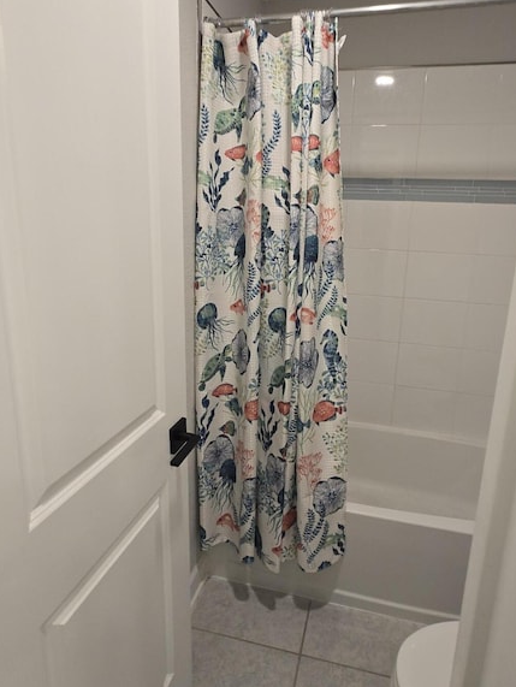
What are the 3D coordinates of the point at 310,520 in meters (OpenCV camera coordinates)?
(0.19, 0.61, 1.46)

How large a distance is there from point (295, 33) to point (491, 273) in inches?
53.1

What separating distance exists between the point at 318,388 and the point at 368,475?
110 centimetres

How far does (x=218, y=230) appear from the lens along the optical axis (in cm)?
136

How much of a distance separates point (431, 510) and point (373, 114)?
195cm

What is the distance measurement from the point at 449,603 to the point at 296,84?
6.02 ft

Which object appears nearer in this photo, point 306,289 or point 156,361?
point 156,361

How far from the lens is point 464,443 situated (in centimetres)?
204

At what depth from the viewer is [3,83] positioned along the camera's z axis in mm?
505

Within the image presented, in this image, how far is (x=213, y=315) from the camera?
1416 millimetres

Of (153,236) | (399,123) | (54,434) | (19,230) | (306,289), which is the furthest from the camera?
(399,123)

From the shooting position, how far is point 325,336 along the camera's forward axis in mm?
1326

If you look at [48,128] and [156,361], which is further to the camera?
[156,361]

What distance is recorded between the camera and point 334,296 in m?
1.29

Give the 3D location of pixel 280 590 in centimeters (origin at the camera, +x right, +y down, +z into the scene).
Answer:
(10, 97, 169)

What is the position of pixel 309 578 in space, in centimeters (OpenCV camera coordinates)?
(21, 90, 163)

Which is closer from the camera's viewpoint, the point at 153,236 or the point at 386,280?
the point at 153,236

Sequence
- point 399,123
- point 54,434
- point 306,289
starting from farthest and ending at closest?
point 399,123
point 306,289
point 54,434

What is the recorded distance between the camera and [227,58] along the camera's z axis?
1264 mm

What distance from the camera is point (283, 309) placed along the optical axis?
137 centimetres

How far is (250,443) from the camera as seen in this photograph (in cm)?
147

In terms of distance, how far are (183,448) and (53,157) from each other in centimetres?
71

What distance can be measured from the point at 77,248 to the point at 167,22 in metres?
0.54
